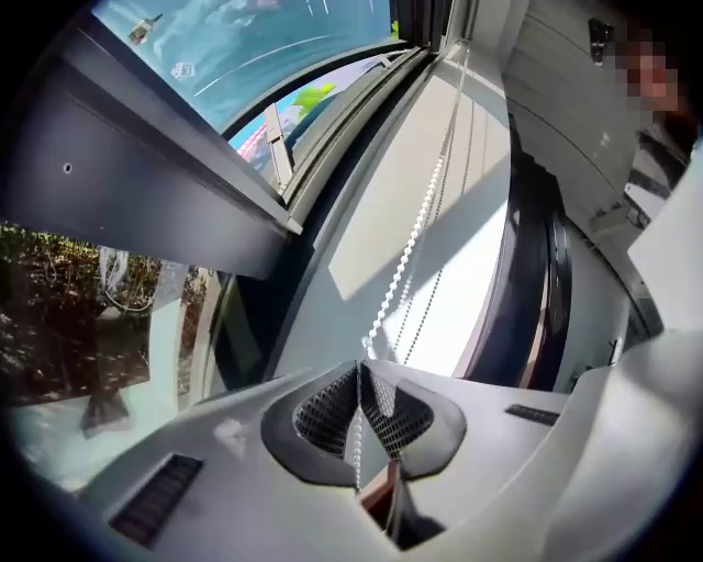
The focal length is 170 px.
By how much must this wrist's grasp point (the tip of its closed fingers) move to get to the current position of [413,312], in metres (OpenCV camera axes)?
(0.073, -0.012, 0.108)

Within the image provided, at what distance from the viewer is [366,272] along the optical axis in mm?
233

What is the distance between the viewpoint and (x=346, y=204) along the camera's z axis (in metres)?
0.239

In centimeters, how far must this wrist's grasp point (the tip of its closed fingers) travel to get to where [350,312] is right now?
12.2

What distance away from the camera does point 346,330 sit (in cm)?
22.9

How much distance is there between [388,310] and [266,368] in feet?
0.650

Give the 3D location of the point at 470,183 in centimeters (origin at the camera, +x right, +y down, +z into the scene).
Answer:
(19.6, -16.5, 22.1)

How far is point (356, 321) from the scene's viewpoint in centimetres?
22.9

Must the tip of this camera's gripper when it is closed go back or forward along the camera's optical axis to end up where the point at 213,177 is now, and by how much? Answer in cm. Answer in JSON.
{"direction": "back", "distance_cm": 2.4}

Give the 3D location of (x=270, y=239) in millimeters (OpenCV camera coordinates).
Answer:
(-100, -51, 185)

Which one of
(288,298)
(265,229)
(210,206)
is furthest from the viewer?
(288,298)

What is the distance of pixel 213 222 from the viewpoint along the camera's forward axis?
10.9cm

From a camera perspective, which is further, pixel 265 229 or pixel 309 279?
pixel 309 279

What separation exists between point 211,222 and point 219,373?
27.8cm

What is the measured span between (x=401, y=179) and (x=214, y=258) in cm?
27.4

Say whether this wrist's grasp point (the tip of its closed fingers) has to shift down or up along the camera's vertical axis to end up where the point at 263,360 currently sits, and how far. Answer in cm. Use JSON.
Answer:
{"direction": "down", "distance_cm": 6.3}

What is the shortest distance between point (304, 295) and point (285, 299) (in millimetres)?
34

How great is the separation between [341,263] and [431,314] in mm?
146

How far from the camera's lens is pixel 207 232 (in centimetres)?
10.7

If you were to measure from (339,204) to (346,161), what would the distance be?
7.2 cm

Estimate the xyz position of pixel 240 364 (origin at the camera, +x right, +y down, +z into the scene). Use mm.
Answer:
(-184, 134, 221)

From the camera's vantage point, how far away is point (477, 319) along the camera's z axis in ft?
0.669

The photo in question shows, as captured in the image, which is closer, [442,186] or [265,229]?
[265,229]

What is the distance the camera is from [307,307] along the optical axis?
0.240 meters

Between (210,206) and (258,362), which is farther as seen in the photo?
(258,362)

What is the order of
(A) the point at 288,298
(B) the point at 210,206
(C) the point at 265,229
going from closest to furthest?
(B) the point at 210,206
(C) the point at 265,229
(A) the point at 288,298

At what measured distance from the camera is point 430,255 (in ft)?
0.729
